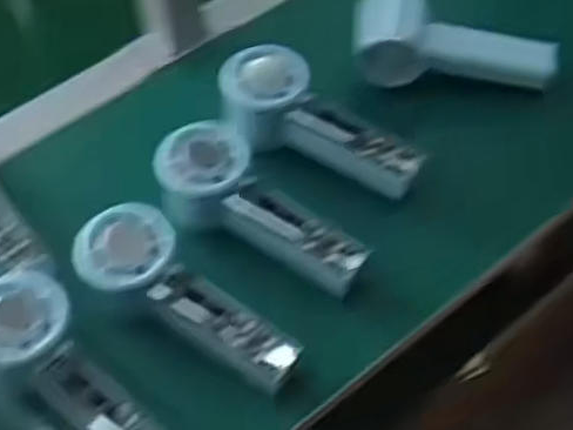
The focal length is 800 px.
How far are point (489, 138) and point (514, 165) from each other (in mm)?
33

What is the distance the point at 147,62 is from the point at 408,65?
209 mm

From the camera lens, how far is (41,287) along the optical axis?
1.539 ft

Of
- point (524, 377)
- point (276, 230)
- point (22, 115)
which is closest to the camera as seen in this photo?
point (276, 230)

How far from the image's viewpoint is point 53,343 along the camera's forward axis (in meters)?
0.454

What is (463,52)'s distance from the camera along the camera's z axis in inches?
25.94

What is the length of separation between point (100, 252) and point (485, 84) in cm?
34.9

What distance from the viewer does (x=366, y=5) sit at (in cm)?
63.0

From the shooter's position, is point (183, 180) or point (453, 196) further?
point (453, 196)

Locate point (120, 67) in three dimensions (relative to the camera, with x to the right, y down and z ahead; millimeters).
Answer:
(-136, -120, 645)

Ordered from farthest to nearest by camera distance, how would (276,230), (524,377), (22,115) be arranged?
(524,377) > (22,115) > (276,230)

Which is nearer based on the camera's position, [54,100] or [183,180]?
[183,180]

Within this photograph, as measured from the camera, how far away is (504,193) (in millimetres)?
642

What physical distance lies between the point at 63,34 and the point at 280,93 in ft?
1.844

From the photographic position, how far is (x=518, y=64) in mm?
626

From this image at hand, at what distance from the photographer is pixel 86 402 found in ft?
1.474

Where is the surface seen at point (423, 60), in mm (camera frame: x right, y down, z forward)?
(103, -117, 608)

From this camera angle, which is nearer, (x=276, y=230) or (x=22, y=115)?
(x=276, y=230)

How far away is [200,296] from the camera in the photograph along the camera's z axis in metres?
0.487

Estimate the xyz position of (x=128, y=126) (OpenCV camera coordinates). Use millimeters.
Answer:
(-132, -74, 661)

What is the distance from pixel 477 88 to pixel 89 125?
316 mm

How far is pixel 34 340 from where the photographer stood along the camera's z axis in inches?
17.77

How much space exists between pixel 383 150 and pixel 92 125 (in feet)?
0.773
